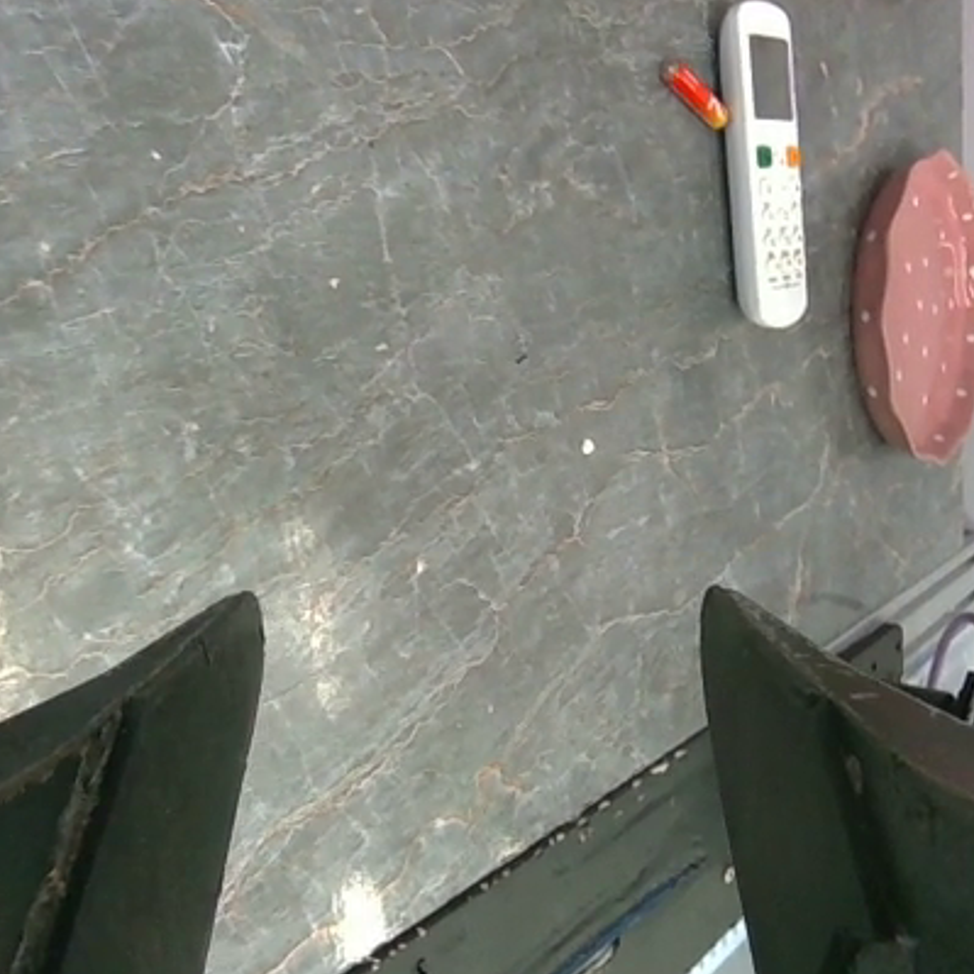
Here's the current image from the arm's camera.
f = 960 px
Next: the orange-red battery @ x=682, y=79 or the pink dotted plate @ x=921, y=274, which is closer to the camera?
orange-red battery
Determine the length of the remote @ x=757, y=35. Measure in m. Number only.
0.144
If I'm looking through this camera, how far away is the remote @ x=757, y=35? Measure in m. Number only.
0.425
